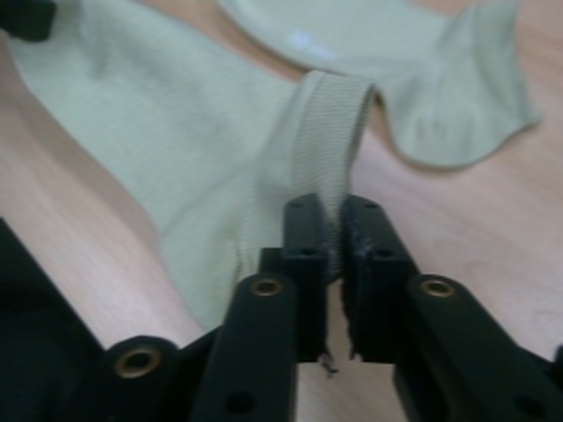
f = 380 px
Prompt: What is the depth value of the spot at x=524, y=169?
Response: 173 mm

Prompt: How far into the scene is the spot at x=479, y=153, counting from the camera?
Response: 179 mm

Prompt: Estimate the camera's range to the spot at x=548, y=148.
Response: 176 mm

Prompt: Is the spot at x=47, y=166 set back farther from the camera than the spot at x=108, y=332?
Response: yes

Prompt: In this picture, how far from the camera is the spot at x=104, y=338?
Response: 164 mm

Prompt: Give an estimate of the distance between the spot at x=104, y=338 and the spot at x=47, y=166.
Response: 99 mm

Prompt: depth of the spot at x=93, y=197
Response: 191 mm

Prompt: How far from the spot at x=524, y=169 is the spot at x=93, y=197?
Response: 207 mm

